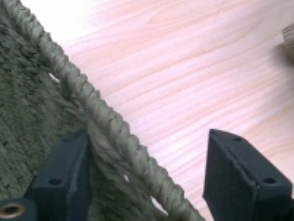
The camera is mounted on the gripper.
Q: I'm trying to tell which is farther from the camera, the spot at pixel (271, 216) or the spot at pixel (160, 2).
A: spot at pixel (160, 2)
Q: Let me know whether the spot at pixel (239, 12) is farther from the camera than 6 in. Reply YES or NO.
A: YES
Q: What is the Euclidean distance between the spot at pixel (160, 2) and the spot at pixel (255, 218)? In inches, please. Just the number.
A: 10.8
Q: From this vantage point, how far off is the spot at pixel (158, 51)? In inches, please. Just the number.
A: 11.0
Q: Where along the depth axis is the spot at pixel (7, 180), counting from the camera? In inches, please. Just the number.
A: 7.4
